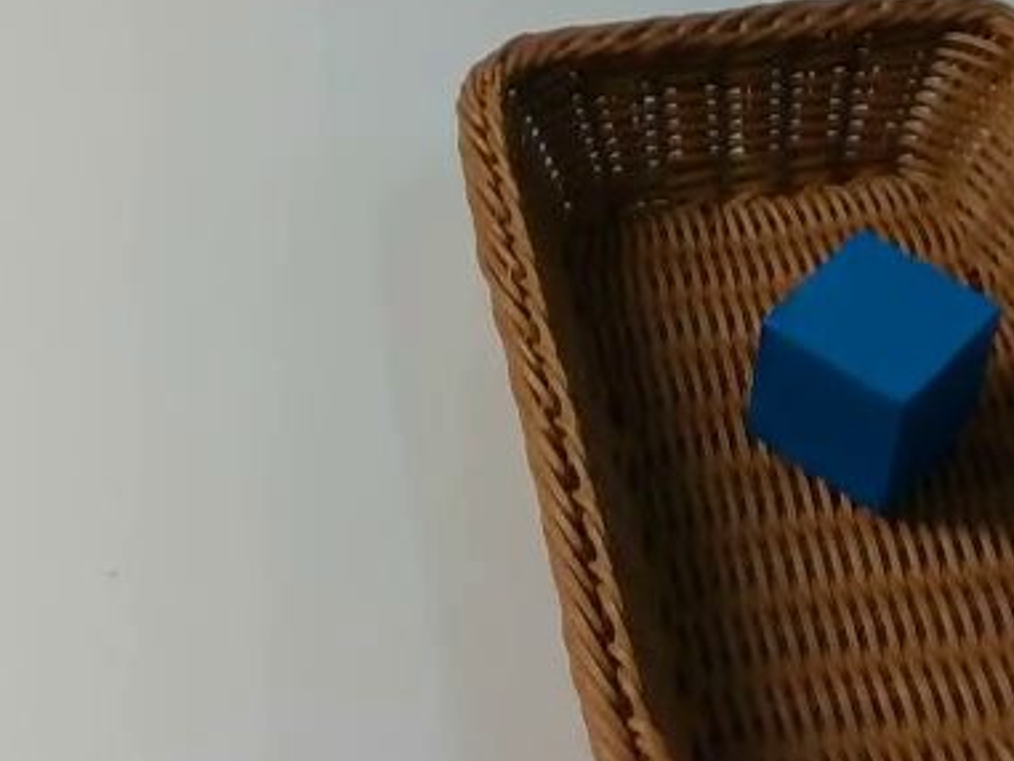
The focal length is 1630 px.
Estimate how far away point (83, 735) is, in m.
0.448
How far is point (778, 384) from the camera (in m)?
0.473
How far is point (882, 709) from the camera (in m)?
0.440
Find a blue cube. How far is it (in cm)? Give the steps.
Position in the image: (876, 349)
Endpoints: (806, 470), (930, 265)
Size in the image = sqrt((930 - 806)**2 + (470 - 265)**2) = 240 px
True size ~ 7.0 cm
Distance = focal length * true size / size in the image = 1630 * 7.0 / 240 = 47.5 cm
